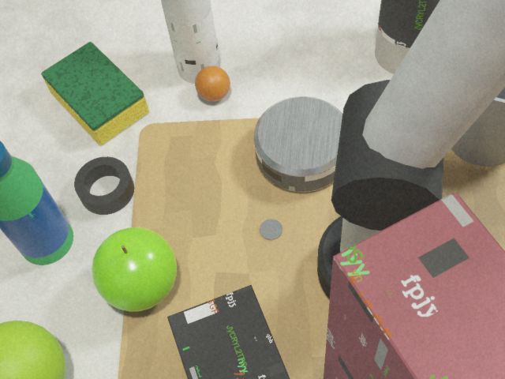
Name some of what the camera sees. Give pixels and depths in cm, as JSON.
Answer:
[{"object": "coin", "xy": [271, 229], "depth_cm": 58.5}, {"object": "sponge", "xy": [95, 92], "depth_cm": 63.9}]

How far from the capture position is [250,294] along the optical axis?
47.4 centimetres

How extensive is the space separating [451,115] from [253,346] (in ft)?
0.686

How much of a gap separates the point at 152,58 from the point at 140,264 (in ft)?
0.875

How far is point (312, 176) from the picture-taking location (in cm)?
57.8

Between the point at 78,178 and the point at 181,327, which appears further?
the point at 78,178

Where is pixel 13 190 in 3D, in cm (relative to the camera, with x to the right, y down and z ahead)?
(-17.4, 0.1, 49.8)

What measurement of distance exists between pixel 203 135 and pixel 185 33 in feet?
0.311

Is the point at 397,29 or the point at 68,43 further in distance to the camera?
the point at 68,43

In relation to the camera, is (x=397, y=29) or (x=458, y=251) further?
(x=397, y=29)

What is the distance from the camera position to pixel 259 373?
1.459ft

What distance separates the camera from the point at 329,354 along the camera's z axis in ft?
1.146

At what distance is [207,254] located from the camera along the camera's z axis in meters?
0.579

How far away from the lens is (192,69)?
0.659 m

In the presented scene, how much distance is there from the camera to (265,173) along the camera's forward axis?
60.3cm

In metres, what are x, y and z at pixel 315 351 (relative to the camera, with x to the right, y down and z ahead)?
(0.049, 0.126, 0.530)

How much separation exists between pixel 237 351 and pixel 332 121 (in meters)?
0.235

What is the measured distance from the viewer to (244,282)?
0.564 metres
